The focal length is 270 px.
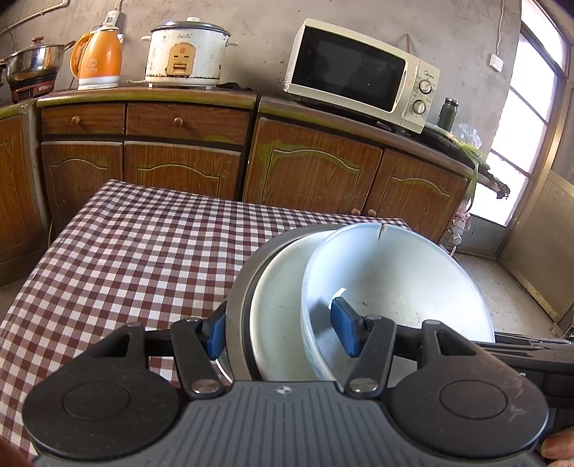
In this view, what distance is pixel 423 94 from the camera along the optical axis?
66.0 centimetres

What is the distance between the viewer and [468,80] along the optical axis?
95.5 cm

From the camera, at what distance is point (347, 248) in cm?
15.0

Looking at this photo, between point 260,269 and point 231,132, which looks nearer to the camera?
point 260,269

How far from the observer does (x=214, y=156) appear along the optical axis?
2.283 ft

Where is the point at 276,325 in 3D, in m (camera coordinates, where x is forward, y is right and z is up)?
(0.104, -0.004, -0.032)

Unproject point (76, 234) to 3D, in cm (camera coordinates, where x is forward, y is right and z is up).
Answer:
(39.6, -39.7, 1.9)

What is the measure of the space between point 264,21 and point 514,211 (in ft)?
7.506

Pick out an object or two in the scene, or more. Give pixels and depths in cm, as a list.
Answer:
- checked tablecloth (144, 252): 42.6 cm
- cracked white bowl (398, 284): 16.8 cm
- microwave (362, 74): 64.0 cm
- metal plate (239, 287): 12.1 cm
- white plate (276, 305): 11.0 cm

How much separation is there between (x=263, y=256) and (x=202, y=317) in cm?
26.3

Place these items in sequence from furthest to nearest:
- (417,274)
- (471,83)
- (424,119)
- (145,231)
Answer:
(471,83), (424,119), (145,231), (417,274)

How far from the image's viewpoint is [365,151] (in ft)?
2.315

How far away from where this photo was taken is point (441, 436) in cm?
3.8

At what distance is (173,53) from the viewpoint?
58.6cm

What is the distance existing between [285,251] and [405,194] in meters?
0.774

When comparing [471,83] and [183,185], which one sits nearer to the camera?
[183,185]

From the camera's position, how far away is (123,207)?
51.5 centimetres

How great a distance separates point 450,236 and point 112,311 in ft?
3.479
